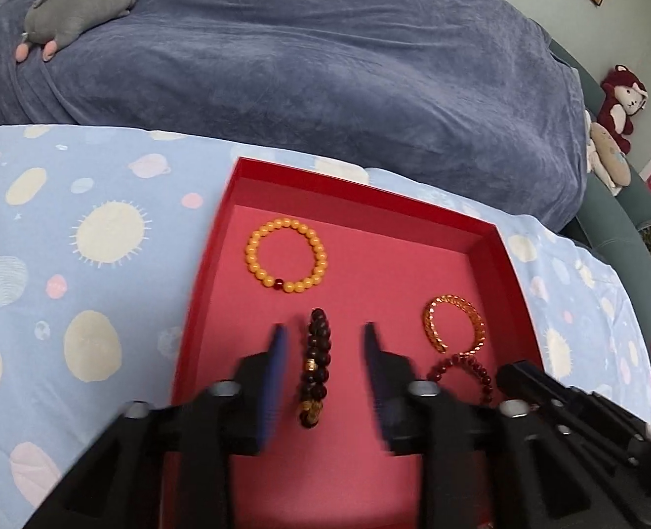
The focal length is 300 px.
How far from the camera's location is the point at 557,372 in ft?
0.796

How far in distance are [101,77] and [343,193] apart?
0.716 m

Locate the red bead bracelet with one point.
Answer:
[464,369]

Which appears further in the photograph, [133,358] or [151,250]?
[151,250]

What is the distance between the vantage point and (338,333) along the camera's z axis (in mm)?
206

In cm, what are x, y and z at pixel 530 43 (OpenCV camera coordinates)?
(94.0, -99.0, 86.5)

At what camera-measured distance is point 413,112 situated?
66.8 centimetres

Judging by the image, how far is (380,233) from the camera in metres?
0.269

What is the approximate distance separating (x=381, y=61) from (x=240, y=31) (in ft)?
1.373

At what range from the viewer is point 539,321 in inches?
10.70

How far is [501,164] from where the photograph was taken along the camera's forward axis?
0.766 m

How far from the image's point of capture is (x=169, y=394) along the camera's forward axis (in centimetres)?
15.0

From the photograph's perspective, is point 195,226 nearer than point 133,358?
No

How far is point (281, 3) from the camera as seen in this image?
2.288 ft

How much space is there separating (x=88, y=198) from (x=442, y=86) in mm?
977

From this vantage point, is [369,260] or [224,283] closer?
[224,283]

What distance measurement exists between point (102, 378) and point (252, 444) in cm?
13.9

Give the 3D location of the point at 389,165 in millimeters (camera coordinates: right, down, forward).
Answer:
(170, -260, 762)
